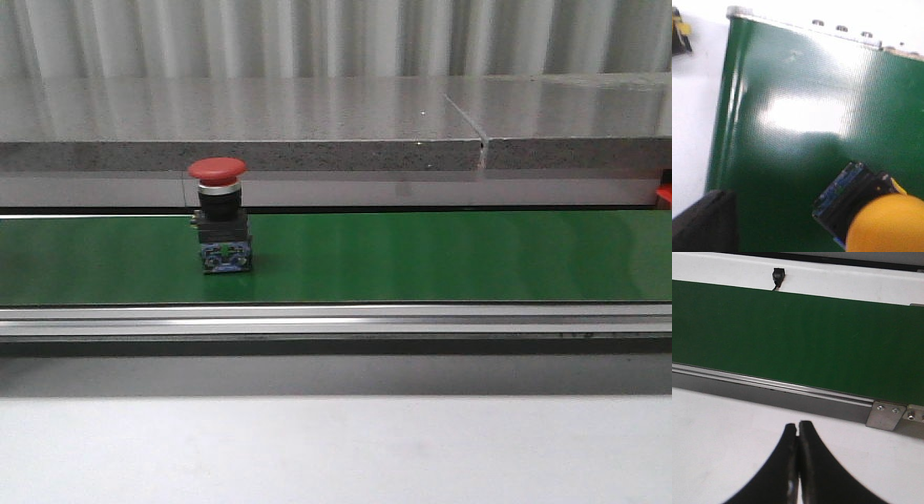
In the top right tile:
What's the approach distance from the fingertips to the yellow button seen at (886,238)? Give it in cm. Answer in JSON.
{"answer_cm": 1.4}
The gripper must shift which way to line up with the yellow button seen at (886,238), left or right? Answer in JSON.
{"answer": "right"}
